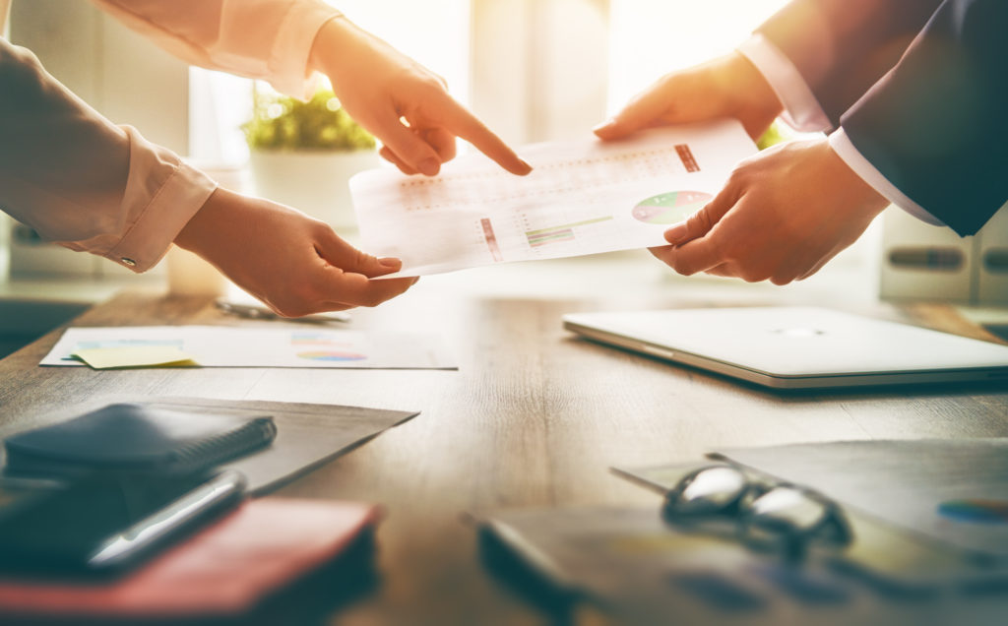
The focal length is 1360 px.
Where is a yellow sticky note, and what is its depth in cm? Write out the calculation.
Location: (134, 357)
Endpoints: (71, 355), (199, 364)
Span in the image = √((199 - 71)² + (364 - 355)²) = 128 px
Actual span ≈ 9.5 cm
Distance = focal length × actual span / span in the image = 1360 × 9.5 / 128 = 100.9 cm
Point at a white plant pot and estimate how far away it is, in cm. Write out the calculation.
Location: (311, 181)
Endpoints: (252, 172), (376, 166)
Span in the image = √((376 - 252)² + (172 - 166)²) = 124 px
Actual span ≈ 15.2 cm
Distance = focal length × actual span / span in the image = 1360 × 15.2 / 124 = 166.7 cm
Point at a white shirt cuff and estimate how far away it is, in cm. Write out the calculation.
Location: (876, 176)
Endpoints: (830, 136), (943, 224)
Span in the image = √((943 - 830)² + (224 - 136)²) = 143 px
Actual span ≈ 9.9 cm
Distance = focal length × actual span / span in the image = 1360 × 9.9 / 143 = 94.2 cm
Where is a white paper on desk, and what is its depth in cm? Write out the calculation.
Location: (266, 346)
Endpoints: (60, 341), (451, 356)
Span in the image = √((451 - 60)² + (356 - 341)²) = 391 px
Actual span ≈ 30.6 cm
Distance = focal length × actual span / span in the image = 1360 × 30.6 / 391 = 106.4 cm
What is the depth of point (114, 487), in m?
0.66
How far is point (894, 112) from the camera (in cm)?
92.0
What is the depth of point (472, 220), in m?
1.00
